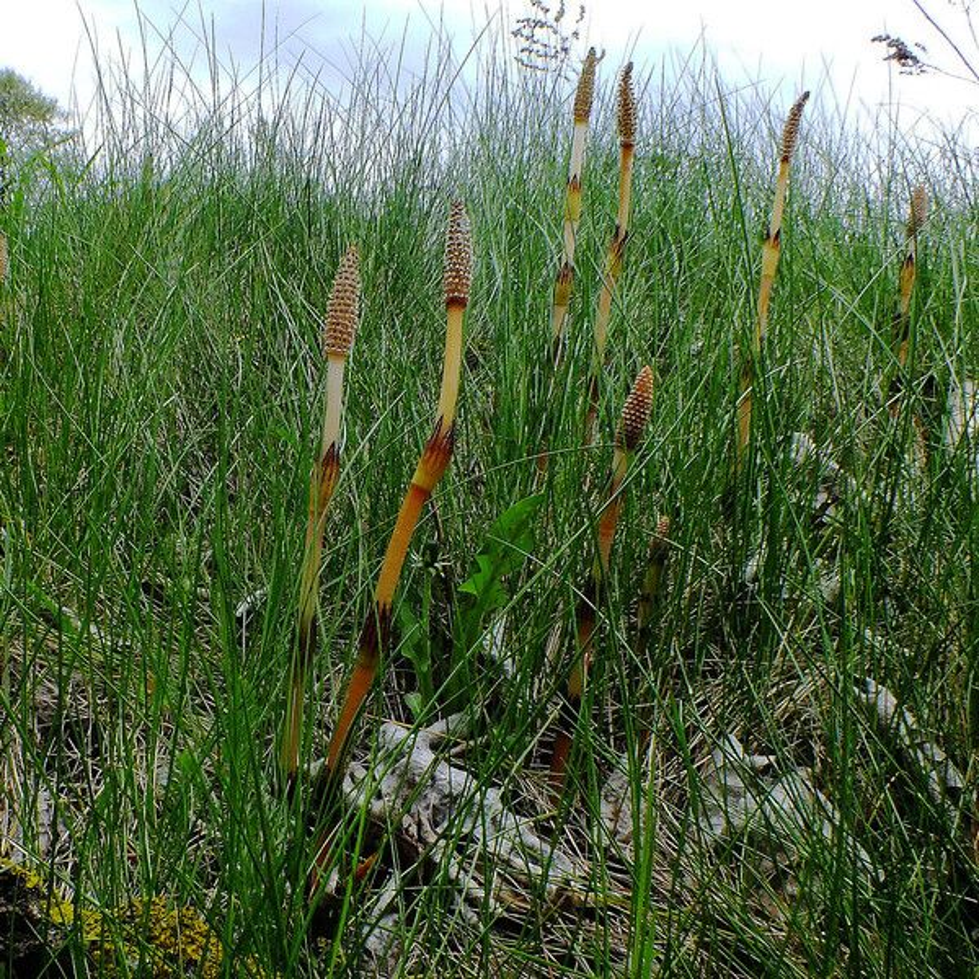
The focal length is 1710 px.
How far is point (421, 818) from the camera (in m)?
0.643
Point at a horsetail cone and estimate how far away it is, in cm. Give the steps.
Position in the image: (343, 305)
Edge pixels: (336, 356), (353, 245)
Apparent span = √((353 − 336)² + (356 − 245)²) = 112 px
True span ≈ 3.3 cm
Distance from the camera = focal length × true span ÷ apparent span = 1710 × 3.3 ÷ 112 = 50.4 cm
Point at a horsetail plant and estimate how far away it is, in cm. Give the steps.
Position in the image: (415, 490)
Edge pixels: (336, 774), (459, 201)
Apparent span = √((459 − 336)² + (774 − 201)²) = 586 px
True span ≈ 18.1 cm
Distance from the camera = focal length × true span ÷ apparent span = 1710 × 18.1 ÷ 586 = 52.8 cm
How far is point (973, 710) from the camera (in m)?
0.689
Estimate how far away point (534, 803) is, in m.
0.684
